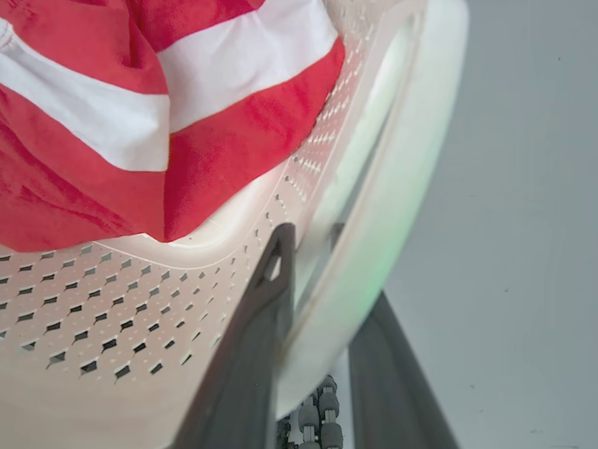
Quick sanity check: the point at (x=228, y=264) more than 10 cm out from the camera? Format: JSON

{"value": true}

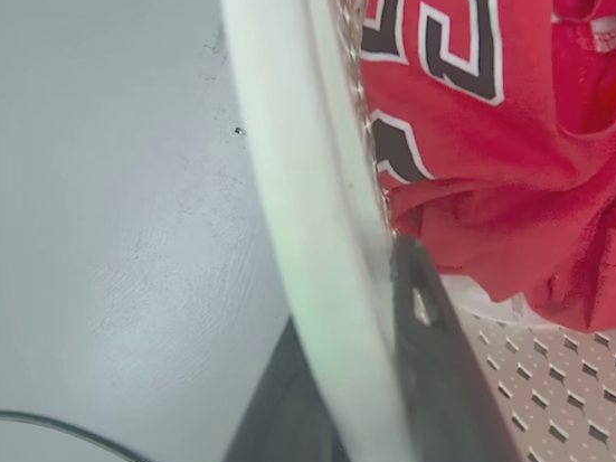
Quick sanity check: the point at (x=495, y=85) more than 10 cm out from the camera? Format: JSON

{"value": true}

